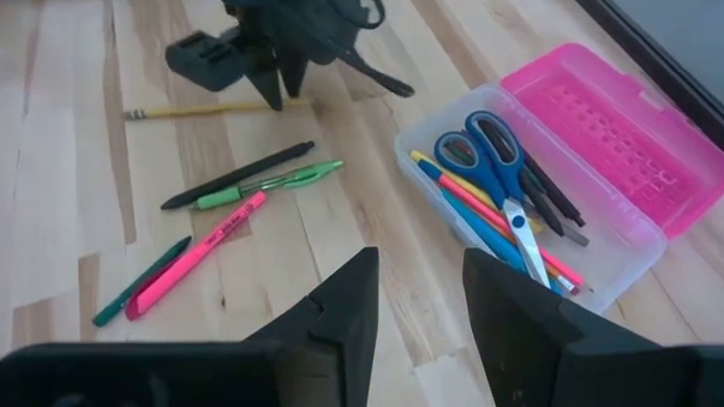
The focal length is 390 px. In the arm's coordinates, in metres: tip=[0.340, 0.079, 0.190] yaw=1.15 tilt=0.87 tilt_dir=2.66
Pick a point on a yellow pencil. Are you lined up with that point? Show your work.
Yellow pencil: pixel (198, 111)
Spot straight below the gripper: (377, 356)
Gap right in the picture ≈ -0.184 m
Gap up in the picture ≈ 0.229 m
Picture right, in the arm's axes = (cos(yaw), sin(yaw)) = (cos(1.15), sin(1.15)) = (0.408, 0.913)
Picture up, in the arm's axes = (-sin(yaw), cos(yaw)) = (-0.913, 0.408)
Move = gap right · picture right + gap up · picture up = -0.184 · (0.408, 0.913) + 0.229 · (-0.913, 0.408) = (-0.284, -0.075) m
Goal = tip + move = (0.340, 0.079) + (-0.284, -0.075) = (0.056, 0.004) m
Distance to move = √((-0.284)² + (-0.075)²) = 0.294 m
Lined up (within 0.02 m)? 0.294 ≥ 0.02, so no
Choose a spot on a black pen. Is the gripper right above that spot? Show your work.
Black pen: pixel (240, 175)
Spot straight below the gripper: (377, 356)
Gap right in the picture ≈ -0.128 m
Gap up in the picture ≈ 0.151 m
Picture right, in the arm's axes = (cos(yaw), sin(yaw)) = (cos(1.15), sin(1.15)) = (0.408, 0.913)
Picture up, in the arm's axes = (-sin(yaw), cos(yaw)) = (-0.913, 0.408)
Move = gap right · picture right + gap up · picture up = -0.128 · (0.408, 0.913) + 0.151 · (-0.913, 0.408) = (-0.190, -0.055) m
Goal = tip + move = (0.340, 0.079) + (-0.190, -0.055) = (0.150, 0.024) m
Distance to move = √((-0.190)² + (-0.055)²) = 0.198 m
Lined up (within 0.02 m)? 0.198 ≥ 0.02, so no
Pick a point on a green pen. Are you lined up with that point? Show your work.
Green pen: pixel (270, 184)
Spot straight below the gripper: (377, 356)
Gap right in the picture ≈ -0.100 m
Gap up in the picture ≈ 0.145 m
Picture right, in the arm's axes = (cos(yaw), sin(yaw)) = (cos(1.15), sin(1.15)) = (0.408, 0.913)
Picture up, in the arm's axes = (-sin(yaw), cos(yaw)) = (-0.913, 0.408)
Move = gap right · picture right + gap up · picture up = -0.100 · (0.408, 0.913) + 0.145 · (-0.913, 0.408) = (-0.173, -0.032) m
Goal = tip + move = (0.340, 0.079) + (-0.173, -0.032) = (0.167, 0.047) m
Distance to move = √((-0.173)² + (-0.032)²) = 0.176 m
Lined up (within 0.02 m)? 0.176 ≥ 0.02, so no
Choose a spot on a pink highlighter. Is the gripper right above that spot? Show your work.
Pink highlighter: pixel (198, 253)
Spot straight below the gripper: (377, 356)
Gap right in the picture ≈ -0.146 m
Gap up in the picture ≈ 0.075 m
Picture right, in the arm's axes = (cos(yaw), sin(yaw)) = (cos(1.15), sin(1.15)) = (0.408, 0.913)
Picture up, in the arm's axes = (-sin(yaw), cos(yaw)) = (-0.913, 0.408)
Move = gap right · picture right + gap up · picture up = -0.146 · (0.408, 0.913) + 0.075 · (-0.913, 0.408) = (-0.128, -0.103) m
Goal = tip + move = (0.340, 0.079) + (-0.128, -0.103) = (0.212, -0.024) m
Distance to move = √((-0.128)² + (-0.103)²) = 0.164 m
Lined up (within 0.02 m)? 0.164 ≥ 0.02, so no
